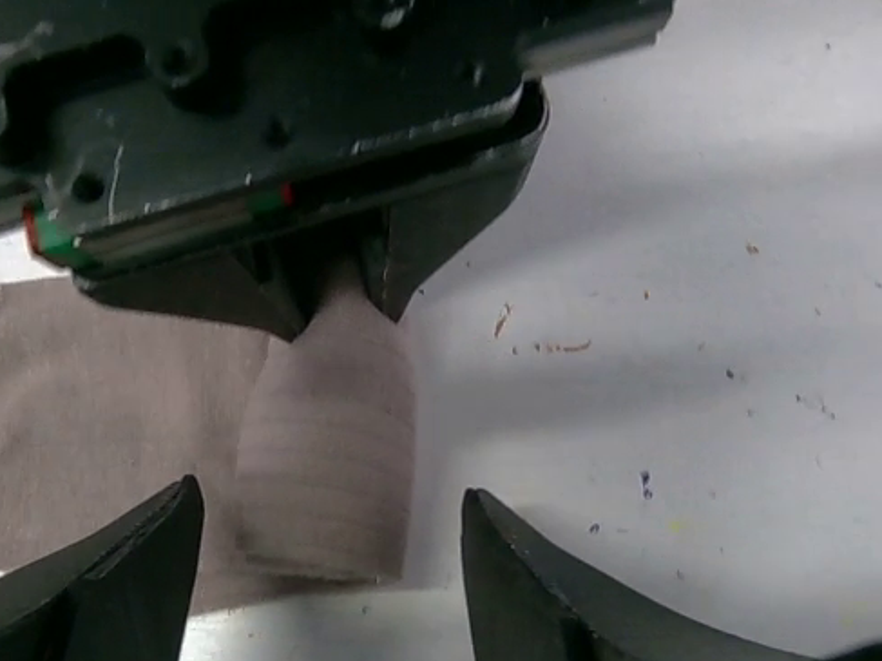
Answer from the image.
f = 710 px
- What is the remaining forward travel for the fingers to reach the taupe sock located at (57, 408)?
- I'd say 0.035 metres.
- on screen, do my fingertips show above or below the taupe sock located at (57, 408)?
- The fingertips appear below the taupe sock located at (57, 408) in the photo.
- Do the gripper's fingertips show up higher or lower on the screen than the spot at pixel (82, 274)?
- The gripper's fingertips are lower in the image.
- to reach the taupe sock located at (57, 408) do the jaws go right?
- No.
